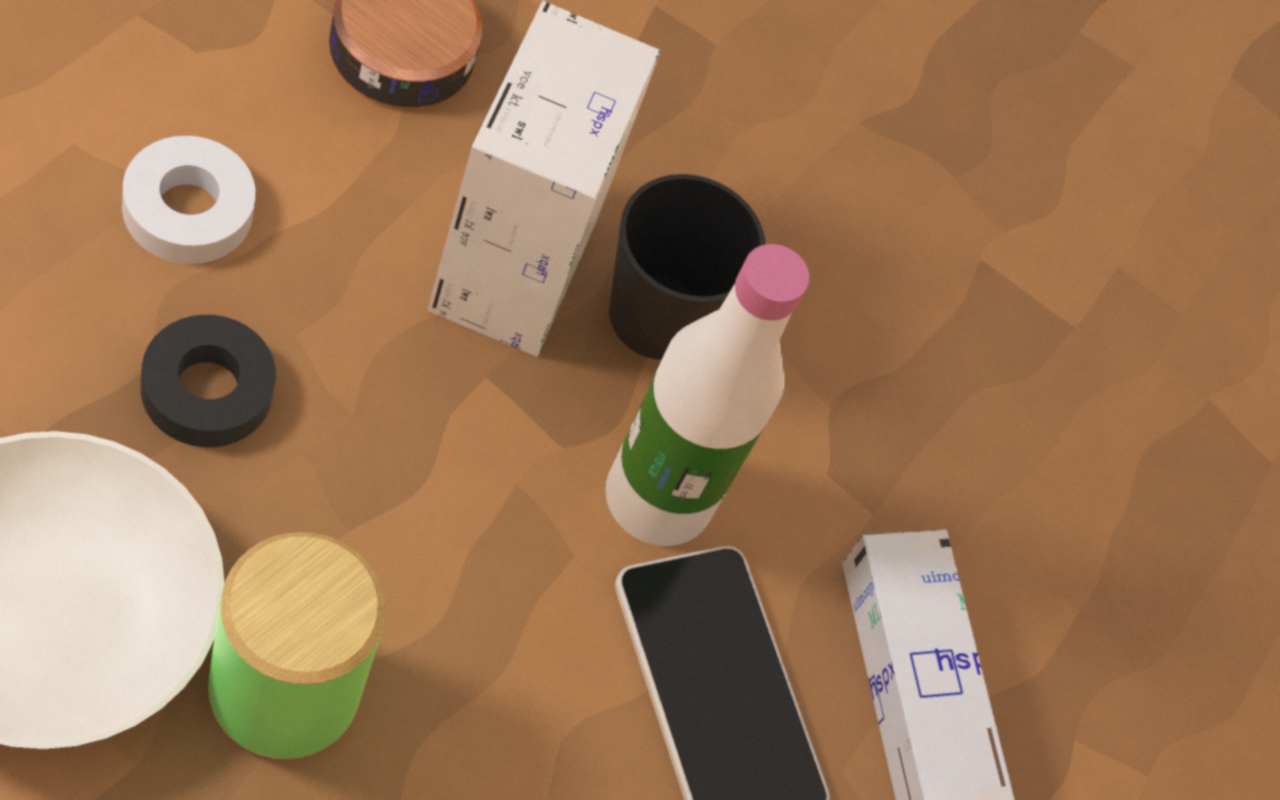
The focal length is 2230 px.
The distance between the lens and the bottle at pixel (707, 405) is 106cm.
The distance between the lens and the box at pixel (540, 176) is 109cm.
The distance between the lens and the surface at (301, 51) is 128cm.
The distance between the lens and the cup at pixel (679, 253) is 124cm.
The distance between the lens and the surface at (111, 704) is 106cm.
